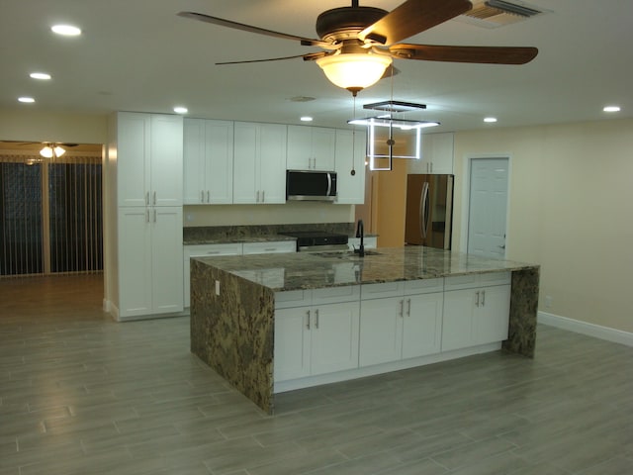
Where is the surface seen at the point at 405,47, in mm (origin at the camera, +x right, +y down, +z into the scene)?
(349, -746, 2152)

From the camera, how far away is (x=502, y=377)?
4.66 m

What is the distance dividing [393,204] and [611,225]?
183 inches

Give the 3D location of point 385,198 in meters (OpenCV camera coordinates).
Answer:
(1.30, -0.74, 10.36)

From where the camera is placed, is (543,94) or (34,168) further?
(34,168)

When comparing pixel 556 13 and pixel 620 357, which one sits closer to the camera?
pixel 556 13

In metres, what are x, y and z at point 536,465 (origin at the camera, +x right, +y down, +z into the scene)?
(1.28, 1.33, 3.18)

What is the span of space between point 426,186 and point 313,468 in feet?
18.6

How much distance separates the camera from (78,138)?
6.44 meters

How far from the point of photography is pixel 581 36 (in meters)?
2.76

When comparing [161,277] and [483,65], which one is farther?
[161,277]

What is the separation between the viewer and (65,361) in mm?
4828

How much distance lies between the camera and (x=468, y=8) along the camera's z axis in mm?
1616

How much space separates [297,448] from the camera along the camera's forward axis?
332 cm

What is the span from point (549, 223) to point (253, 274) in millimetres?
4083

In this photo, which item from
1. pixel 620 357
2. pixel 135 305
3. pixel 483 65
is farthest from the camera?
pixel 135 305

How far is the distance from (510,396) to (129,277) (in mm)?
4232

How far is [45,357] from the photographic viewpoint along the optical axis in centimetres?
493

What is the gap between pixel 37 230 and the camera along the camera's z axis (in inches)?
357

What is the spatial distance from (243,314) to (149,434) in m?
1.04

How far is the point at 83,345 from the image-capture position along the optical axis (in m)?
5.30

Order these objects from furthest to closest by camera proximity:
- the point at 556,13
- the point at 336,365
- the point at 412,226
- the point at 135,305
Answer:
the point at 412,226, the point at 135,305, the point at 336,365, the point at 556,13

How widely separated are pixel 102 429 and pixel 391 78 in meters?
3.07
